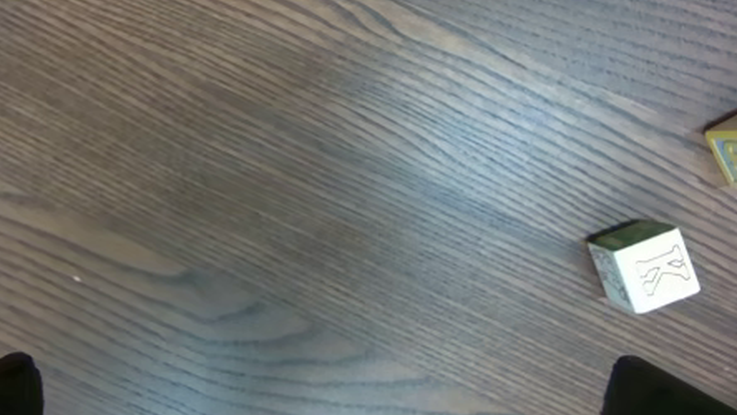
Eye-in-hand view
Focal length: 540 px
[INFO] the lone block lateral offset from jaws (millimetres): 144 to the right
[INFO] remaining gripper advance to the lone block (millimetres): 125
